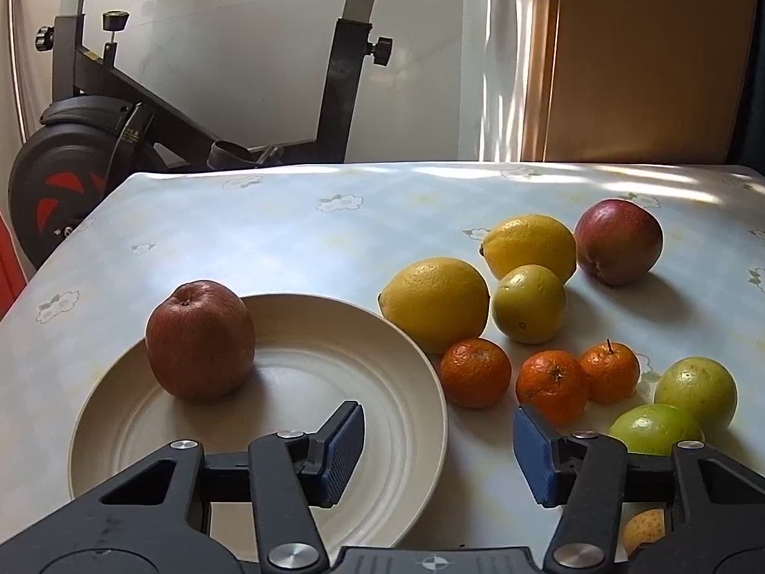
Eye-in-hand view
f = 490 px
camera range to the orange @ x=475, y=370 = 0.247 m.
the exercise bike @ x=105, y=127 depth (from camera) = 0.745 m.
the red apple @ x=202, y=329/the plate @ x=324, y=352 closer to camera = The red apple.
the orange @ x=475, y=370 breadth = 0.038 m.
